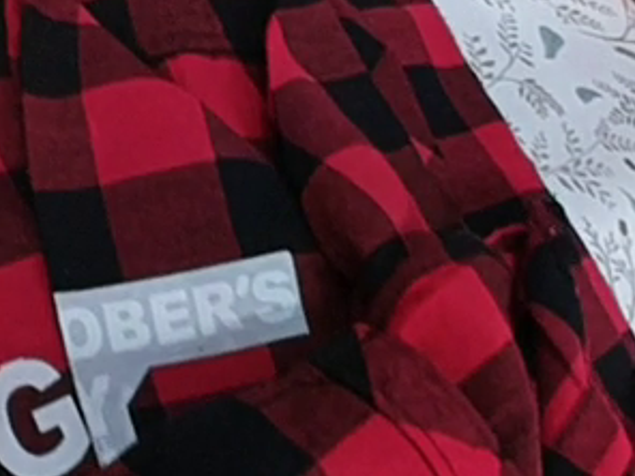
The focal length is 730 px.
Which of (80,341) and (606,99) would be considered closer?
(80,341)

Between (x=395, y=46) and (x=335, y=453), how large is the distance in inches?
8.45

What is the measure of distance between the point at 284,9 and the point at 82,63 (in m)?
0.093

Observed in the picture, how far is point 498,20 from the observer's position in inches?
15.64

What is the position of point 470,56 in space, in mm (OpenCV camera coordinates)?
(78, -95, 369)

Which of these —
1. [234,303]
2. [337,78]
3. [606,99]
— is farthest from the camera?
[606,99]

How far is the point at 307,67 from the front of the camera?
11.44 inches

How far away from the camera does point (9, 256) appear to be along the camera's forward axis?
21.0 cm

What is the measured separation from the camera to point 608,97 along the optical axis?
0.408 meters

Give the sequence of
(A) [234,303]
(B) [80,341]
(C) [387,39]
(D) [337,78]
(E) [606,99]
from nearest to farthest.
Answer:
(B) [80,341] < (A) [234,303] < (D) [337,78] < (C) [387,39] < (E) [606,99]

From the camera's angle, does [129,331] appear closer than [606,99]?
Yes

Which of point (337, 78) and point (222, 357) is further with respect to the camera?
point (337, 78)

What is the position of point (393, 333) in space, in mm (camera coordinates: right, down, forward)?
(22, 27, 206)

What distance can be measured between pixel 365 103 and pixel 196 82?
0.231 feet

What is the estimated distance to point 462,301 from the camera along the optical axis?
0.212 m

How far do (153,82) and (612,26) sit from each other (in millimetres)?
344

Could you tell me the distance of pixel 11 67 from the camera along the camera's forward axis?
24.2cm

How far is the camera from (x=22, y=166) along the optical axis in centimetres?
23.3

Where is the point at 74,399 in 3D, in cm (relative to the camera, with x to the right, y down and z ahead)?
(-7.1, 4.5, 20.0)

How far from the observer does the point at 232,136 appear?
24.6cm

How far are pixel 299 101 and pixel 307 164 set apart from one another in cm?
3.3

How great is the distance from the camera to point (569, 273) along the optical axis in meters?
0.242

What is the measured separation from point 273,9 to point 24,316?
0.532ft
